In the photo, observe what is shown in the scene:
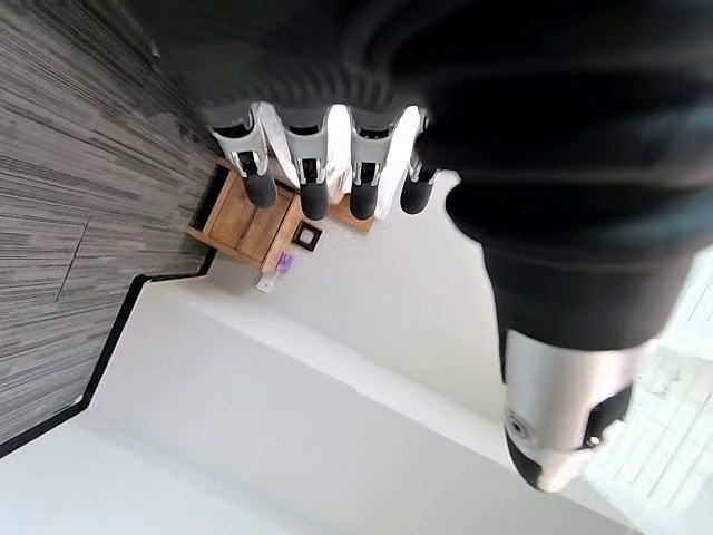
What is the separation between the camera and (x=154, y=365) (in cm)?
145.8

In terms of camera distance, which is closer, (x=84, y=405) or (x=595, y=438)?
(x=595, y=438)

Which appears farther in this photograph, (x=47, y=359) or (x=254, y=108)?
(x=47, y=359)

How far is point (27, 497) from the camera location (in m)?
1.080

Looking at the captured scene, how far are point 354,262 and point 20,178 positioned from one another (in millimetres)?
1403

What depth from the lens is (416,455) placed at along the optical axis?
1.462m

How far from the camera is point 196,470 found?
57.53 inches

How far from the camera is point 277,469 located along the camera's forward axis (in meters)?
1.466

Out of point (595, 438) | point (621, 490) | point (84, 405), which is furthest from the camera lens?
point (621, 490)

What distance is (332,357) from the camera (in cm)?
170.4

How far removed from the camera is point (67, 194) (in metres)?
0.961

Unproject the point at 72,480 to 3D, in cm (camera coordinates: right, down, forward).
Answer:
(-100.3, 67.0, 119.7)

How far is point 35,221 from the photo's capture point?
35.87 inches

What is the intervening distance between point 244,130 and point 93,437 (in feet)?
5.776

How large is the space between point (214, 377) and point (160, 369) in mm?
225

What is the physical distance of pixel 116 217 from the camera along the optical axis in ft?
3.867

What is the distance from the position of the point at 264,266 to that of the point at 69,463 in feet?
3.373

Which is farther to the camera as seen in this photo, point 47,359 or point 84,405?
point 84,405

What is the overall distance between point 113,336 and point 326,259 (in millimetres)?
1056

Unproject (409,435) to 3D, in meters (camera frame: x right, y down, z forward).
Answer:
(0.194, 0.620, 1.460)

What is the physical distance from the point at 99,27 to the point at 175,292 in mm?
965

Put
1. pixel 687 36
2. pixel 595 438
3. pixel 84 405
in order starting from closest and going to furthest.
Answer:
pixel 687 36
pixel 595 438
pixel 84 405

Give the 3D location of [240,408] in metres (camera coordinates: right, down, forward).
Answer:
(-0.515, 0.507, 1.460)
